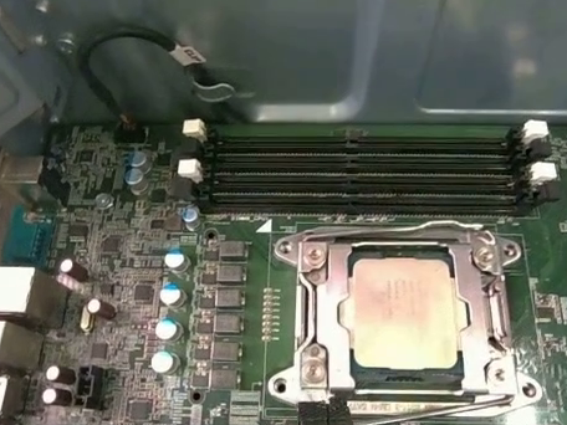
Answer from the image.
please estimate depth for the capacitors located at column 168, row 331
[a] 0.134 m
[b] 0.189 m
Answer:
[b] 0.189 m
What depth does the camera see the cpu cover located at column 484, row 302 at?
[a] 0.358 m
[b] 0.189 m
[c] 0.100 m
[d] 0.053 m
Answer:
[b] 0.189 m
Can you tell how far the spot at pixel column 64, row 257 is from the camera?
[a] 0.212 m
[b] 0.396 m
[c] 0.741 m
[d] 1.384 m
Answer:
[a] 0.212 m
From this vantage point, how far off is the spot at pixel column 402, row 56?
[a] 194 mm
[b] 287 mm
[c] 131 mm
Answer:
[a] 194 mm
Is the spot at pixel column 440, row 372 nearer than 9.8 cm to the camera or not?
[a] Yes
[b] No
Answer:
[b] No
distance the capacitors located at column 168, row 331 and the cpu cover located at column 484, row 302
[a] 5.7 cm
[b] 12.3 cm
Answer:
[b] 12.3 cm
